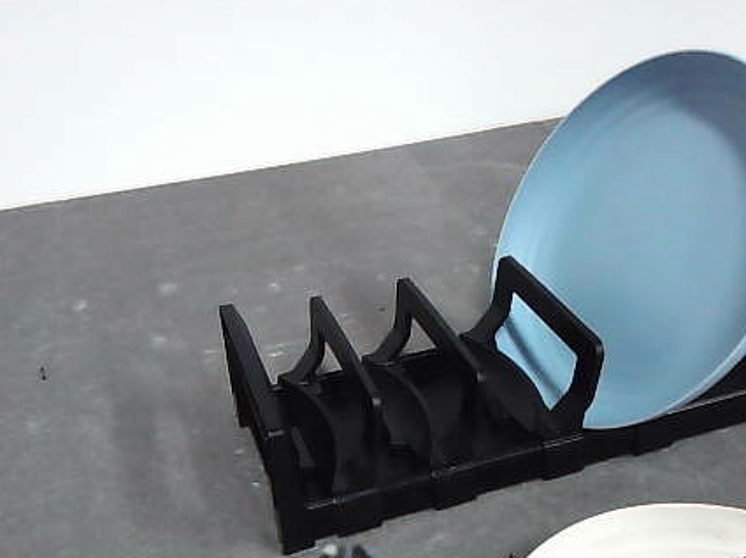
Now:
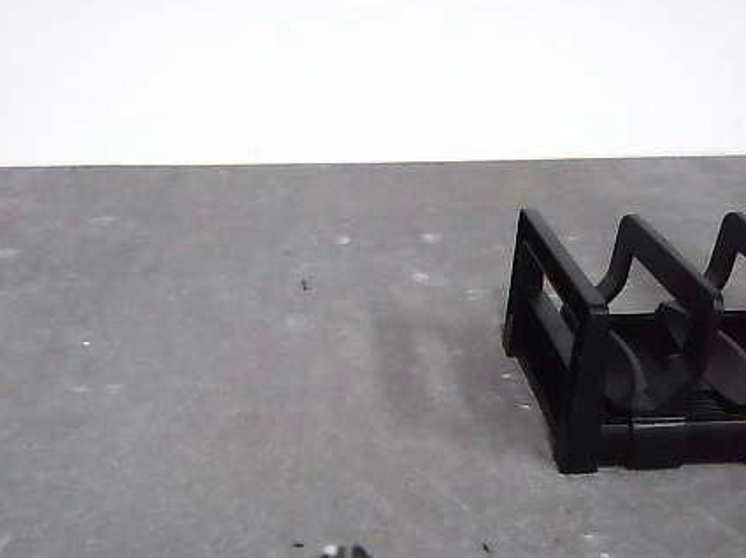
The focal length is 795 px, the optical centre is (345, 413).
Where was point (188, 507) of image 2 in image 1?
out of view
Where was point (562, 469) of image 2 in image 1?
[285, 550]
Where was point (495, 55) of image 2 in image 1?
[205, 74]
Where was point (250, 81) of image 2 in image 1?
out of view
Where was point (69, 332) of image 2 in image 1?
out of view
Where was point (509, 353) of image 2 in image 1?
[242, 424]
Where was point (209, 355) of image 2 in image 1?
out of view
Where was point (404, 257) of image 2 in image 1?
[142, 318]
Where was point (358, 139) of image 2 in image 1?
[87, 172]
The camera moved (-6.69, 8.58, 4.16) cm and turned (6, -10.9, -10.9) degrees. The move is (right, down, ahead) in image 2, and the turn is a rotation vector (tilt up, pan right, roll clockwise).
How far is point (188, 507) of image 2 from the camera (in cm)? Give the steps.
Match in image 1: out of view, so can't triangulate
Depth by eye ≈ 32.6 cm
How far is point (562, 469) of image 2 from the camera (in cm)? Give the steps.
Match in image 1: (285, 550)
Lens distortion: small
Without the rotation = (285, 550) rotated by (-6, 10.9, 10.9) degrees = (403, 638)
Parallax in y = 638 − 469 = 169 px
Pixels from centre = 638 − 413 = 225 px
Depth = (focal length × move down − pixels from centre × move ahead) ÷ parallax = (795 × 8.58 − 225 × 4.16) ÷ 169 = (6821.1 − 936) ÷ 169 = 5885.1 ÷ 169 = 34.8 cm
